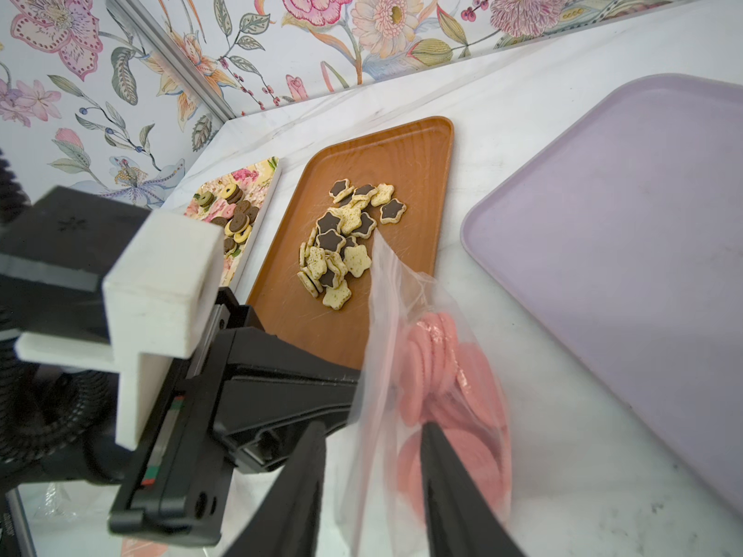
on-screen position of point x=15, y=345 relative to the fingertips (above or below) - above
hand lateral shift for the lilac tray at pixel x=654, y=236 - 191 millimetres to the right
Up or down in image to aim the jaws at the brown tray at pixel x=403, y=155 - up
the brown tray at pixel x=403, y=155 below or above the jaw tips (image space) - above
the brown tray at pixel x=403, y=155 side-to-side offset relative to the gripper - 34 millimetres to the right
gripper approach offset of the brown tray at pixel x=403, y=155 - 341 millimetres
